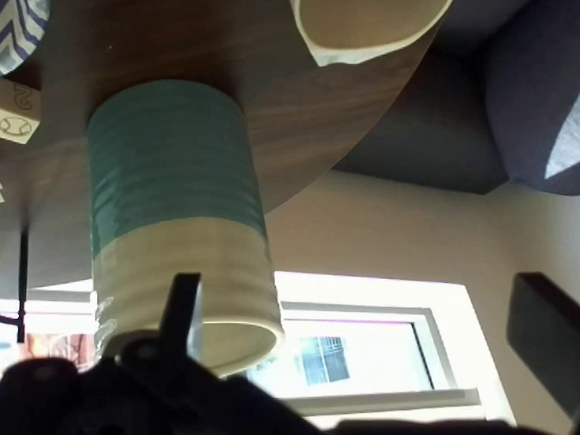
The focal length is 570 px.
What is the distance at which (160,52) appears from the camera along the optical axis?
1.332 feet

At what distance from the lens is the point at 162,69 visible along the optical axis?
1.376 feet

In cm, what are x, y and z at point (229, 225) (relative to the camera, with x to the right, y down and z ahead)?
(-4.0, 0.5, 37.9)

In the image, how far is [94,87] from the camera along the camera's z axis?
1.381 feet

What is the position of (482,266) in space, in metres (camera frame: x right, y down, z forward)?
(0.570, 0.147, 1.756)

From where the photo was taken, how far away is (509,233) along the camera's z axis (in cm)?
184.4

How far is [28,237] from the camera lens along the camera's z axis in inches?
23.14

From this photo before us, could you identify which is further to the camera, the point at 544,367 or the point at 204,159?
the point at 204,159

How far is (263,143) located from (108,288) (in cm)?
20.8

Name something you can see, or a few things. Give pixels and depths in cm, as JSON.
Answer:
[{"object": "tall teal container", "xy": [177, 161], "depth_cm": 39.2}]

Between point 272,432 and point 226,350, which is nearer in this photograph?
point 272,432

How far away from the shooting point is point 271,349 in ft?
1.299

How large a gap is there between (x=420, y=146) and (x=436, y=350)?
2.129ft

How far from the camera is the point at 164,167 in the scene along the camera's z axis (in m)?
0.390

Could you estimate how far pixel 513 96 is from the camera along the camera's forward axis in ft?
4.781

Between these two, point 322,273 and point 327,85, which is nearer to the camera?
point 327,85

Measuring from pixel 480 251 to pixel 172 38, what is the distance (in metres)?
1.543

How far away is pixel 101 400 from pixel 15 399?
0.056ft
